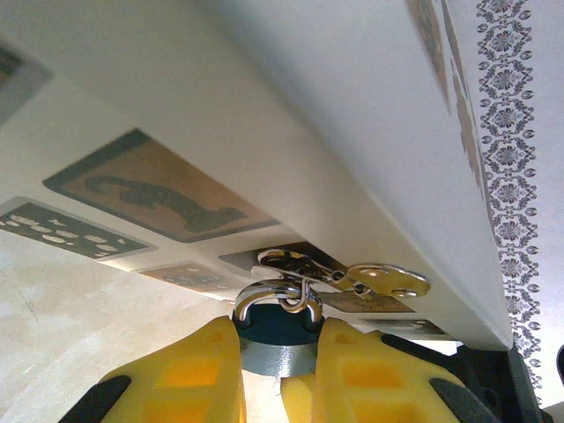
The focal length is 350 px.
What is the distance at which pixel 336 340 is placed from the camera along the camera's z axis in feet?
0.266

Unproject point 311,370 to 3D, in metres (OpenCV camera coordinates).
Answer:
(0.009, 0.040, 0.088)

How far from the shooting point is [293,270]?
8.0cm

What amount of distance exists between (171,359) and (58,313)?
2.49 inches

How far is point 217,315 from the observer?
0.536 feet

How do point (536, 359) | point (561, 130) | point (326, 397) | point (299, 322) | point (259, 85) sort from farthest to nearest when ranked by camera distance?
point (536, 359), point (561, 130), point (299, 322), point (326, 397), point (259, 85)

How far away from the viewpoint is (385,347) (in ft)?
0.252

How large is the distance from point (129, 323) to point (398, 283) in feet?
0.346

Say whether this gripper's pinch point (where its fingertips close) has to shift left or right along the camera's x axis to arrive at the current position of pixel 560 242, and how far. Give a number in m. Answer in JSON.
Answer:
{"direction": "right", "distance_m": 0.422}

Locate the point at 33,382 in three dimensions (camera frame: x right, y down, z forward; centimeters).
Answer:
(-7.5, 5.2, 10.5)

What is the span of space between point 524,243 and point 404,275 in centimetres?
60.0

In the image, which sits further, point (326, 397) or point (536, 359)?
point (536, 359)

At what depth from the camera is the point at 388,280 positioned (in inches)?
2.54

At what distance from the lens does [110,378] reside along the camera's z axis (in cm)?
6.3

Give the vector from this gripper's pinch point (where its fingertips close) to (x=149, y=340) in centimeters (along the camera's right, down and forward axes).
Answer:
(-5.1, 1.6, 4.2)

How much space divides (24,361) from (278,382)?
133mm

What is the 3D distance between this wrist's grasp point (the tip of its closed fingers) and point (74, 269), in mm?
74

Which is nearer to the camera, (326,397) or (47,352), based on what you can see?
(326,397)

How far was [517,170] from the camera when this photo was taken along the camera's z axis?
53.6cm

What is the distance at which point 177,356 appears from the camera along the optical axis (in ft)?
0.237

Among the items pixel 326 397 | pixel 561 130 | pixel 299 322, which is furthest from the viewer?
pixel 561 130

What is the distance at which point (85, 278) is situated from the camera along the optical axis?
118mm

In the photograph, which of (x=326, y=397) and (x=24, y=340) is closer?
(x=326, y=397)

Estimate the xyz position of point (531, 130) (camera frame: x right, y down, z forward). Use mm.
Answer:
(389, -127, 522)

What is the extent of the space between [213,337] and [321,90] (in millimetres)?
65

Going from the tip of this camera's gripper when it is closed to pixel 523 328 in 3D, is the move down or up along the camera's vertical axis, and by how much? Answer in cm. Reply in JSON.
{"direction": "down", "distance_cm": 14.7}
